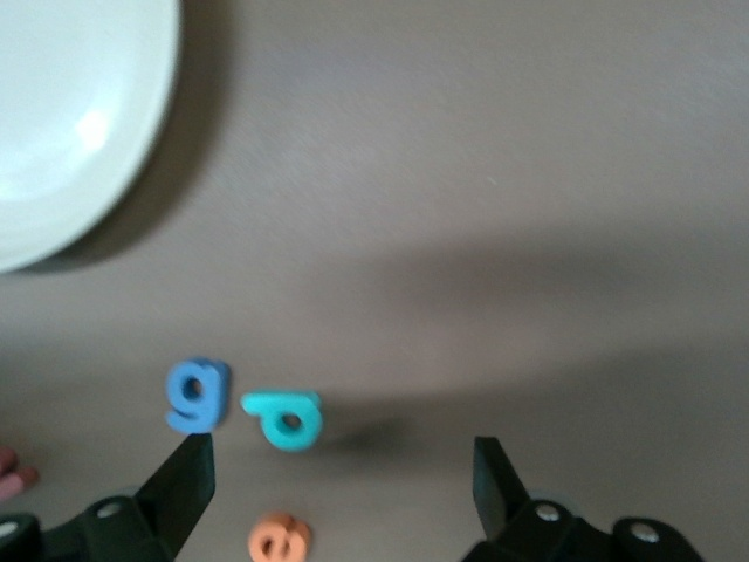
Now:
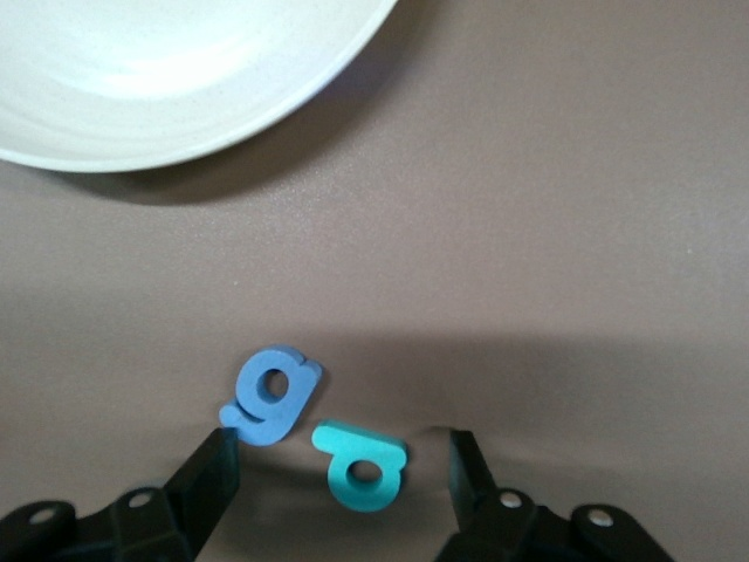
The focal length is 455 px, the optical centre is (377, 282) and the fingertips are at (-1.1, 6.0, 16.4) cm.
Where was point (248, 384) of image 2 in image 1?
[176, 394]
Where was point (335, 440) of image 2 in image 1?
[258, 403]
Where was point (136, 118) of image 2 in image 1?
[43, 210]
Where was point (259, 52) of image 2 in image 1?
[107, 129]
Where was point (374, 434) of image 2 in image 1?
[284, 391]
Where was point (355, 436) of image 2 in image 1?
[270, 396]
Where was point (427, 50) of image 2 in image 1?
[233, 73]
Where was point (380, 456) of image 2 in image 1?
[295, 405]
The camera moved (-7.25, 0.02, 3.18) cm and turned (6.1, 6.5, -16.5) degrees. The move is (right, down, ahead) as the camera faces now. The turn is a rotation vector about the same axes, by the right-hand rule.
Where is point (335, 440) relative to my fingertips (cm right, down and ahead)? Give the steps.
Same point in image 1: (258, 403)
Lens distortion: small
With the camera's turn undone = (258, 403) rotated by (-6.1, -6.5, 16.5) degrees = (157, 412)
Shift in x = 157 - 335 = -178 px
Pixels from centre = 157 - 377 = -220 px
Depth = (focal length * move right - pixels from centre * move ahead) / shift = (455 * (-7.25) - (-220) * 3.18) / (-178) = (-3298.75 - (-699.6)) / (-178) = -2599.15 / (-178) = 14.6 cm
Right of the camera = (x - centre x) * depth / focal length = (335 - 377) * 14.6 / 455 = -1.3 cm
Down from the camera = (y - centre y) * depth / focal length = (440 - 282) * 14.6 / 455 = 5.1 cm
Offset = (right, down, depth) - fingertips = (-1.3, 5.1, 14.6) - (-1.1, 6.0, 16.4) = (-0.2, -0.9, -1.8) cm
Between the fingers? maybe
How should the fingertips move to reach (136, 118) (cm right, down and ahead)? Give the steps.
Same point in image 1: (43, 210)
Lens distortion: small
With the camera's turn undone = (43, 210) rotated by (-6.1, -6.5, 16.5) degrees = (-3, 149)
Shift in x = -3 - 136 = -139 px
Pixels from centre = -3 - 377 = -380 px
Depth = (focal length * move right - pixels from centre * move ahead) / shift = (455 * (-7.25) - (-380) * 3.18) / (-139) = (-3298.75 - (-1208.4)) / (-139) = -2090.35 / (-139) = 15.0 cm
Right of the camera: about -8.1 cm
Down from the camera: about -5.5 cm
Offset = (right, down, depth) - fingertips = (-8.1, -5.5, 15.0) - (-1.1, 6.0, 16.4) = (-7.0, -11.5, -1.4) cm
Between the fingers? no
